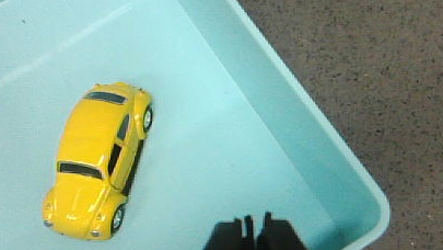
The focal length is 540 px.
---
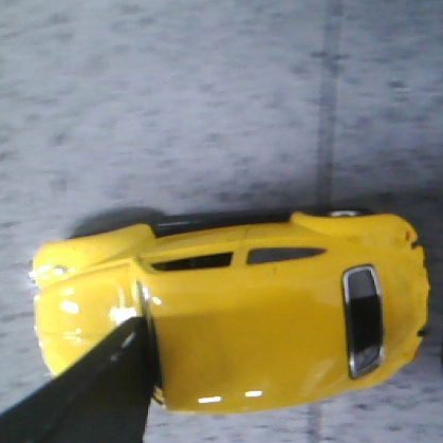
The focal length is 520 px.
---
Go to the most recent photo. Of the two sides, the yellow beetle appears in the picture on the right.
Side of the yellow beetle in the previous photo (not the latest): left.
